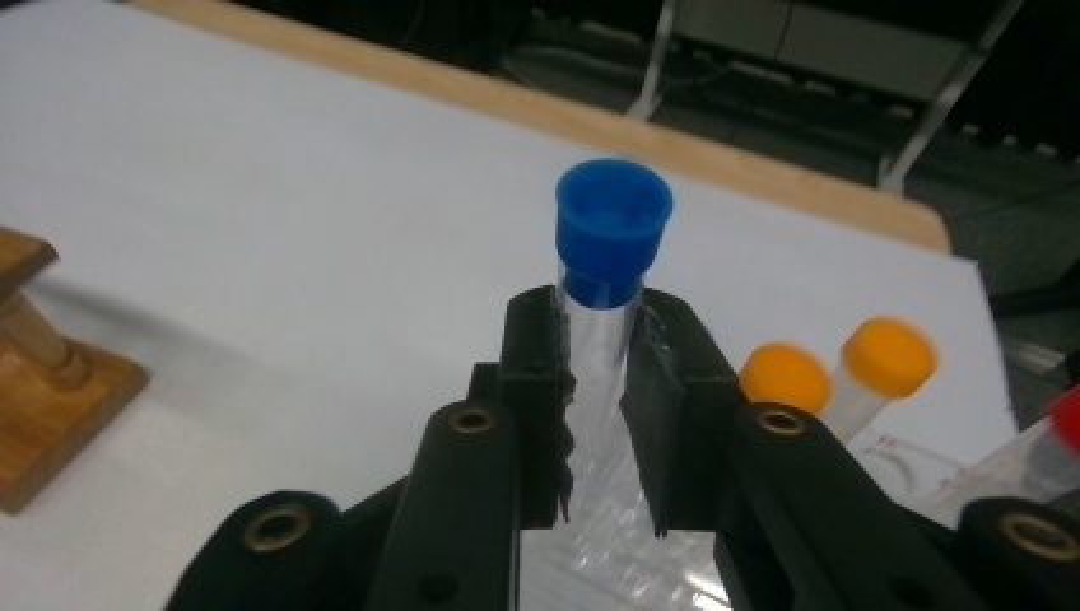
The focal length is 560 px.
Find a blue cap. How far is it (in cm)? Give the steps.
Location: (612, 197)
Edges: (613, 159), (613, 306)
Apparent size = 306 - 159 = 147 px
Real size ≈ 2.1 cm
Depth = focal length * real size / apparent size = 560 * 2.1 / 147 = 8.0 cm
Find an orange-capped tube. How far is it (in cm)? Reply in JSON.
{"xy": [887, 367], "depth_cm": 14.5}
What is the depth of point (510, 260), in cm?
33.2
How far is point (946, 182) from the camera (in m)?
1.629
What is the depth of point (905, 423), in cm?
27.8
